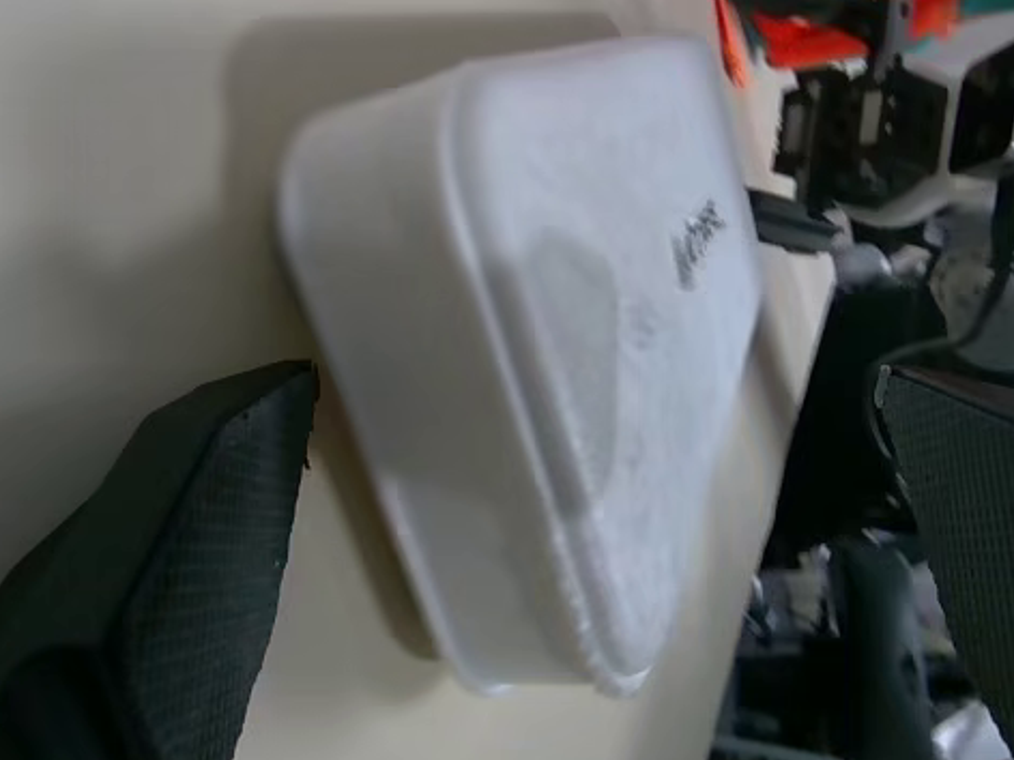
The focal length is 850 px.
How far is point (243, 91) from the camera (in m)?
0.107
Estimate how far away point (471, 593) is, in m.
0.106
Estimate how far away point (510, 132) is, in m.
0.095
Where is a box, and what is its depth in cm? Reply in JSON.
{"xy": [557, 331], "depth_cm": 9.5}
